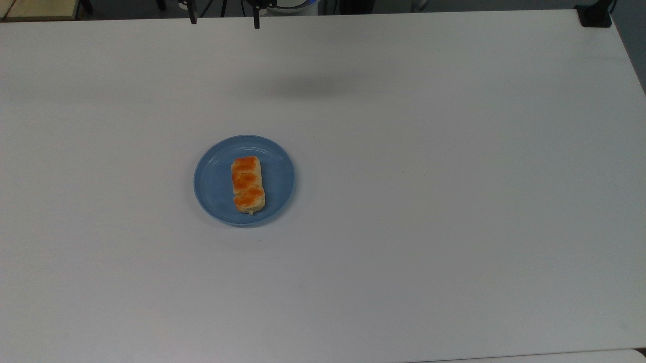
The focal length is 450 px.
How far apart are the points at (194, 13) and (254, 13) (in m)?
0.09
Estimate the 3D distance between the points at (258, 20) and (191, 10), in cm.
9.5
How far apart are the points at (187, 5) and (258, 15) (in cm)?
9.8
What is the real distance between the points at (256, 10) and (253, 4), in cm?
1.2
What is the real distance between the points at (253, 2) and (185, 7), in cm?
10.1
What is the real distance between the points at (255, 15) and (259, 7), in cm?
1.7
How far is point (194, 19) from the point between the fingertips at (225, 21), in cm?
4.4
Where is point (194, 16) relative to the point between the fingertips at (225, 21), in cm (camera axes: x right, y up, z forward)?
-4.3, 0.4, -1.0
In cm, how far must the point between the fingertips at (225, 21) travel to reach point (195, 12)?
4.5
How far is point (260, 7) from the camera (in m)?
0.63
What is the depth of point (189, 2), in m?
0.63
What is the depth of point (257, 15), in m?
0.65
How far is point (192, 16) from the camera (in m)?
0.65
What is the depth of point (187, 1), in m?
0.62
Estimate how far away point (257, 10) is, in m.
0.64
